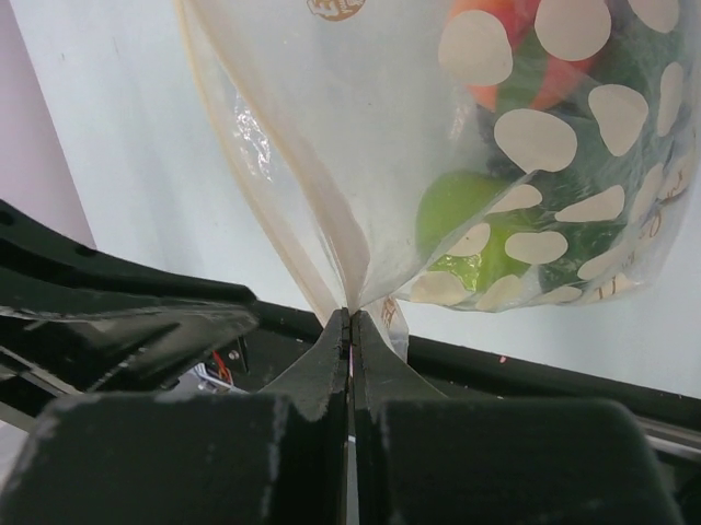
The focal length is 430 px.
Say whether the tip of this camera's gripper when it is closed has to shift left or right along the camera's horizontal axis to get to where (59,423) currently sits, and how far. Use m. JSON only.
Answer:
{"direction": "left", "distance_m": 0.021}

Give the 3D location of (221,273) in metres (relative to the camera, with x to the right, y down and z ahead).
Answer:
(-0.168, 0.017, 0.583)

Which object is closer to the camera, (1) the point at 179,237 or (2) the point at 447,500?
(2) the point at 447,500

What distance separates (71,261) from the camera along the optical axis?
0.641ft

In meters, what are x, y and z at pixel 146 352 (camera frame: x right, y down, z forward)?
(-0.097, 0.044, 0.207)

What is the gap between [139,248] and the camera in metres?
0.695

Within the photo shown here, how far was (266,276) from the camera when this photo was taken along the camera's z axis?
0.527m

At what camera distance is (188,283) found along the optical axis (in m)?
0.212

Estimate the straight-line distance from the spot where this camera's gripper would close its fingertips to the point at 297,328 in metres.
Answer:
0.393

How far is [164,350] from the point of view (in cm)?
21.0

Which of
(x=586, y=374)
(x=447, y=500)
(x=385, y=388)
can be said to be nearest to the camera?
(x=447, y=500)

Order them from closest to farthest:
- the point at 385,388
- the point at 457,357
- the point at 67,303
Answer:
the point at 385,388 < the point at 67,303 < the point at 457,357

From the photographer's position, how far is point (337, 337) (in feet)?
0.364

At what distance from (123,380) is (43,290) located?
0.056 meters

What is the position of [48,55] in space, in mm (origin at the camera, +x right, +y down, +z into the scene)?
(-446, -311, 646)

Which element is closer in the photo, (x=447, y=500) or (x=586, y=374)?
(x=447, y=500)

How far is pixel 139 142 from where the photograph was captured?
586mm

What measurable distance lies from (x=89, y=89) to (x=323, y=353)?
683 millimetres

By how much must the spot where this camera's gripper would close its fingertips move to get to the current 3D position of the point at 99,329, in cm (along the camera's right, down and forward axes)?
(-11.1, 1.4, 4.6)

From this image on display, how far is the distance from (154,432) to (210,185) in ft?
1.734

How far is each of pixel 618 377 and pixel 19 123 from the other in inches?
35.52

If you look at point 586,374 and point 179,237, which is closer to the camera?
point 586,374

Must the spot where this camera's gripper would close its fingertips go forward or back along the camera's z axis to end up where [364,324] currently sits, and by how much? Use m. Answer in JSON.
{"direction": "back", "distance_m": 0.025}

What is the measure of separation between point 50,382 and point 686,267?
36.0 cm

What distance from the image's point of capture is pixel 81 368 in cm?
19.4

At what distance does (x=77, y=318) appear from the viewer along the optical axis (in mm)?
178

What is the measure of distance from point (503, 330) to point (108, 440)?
365 millimetres
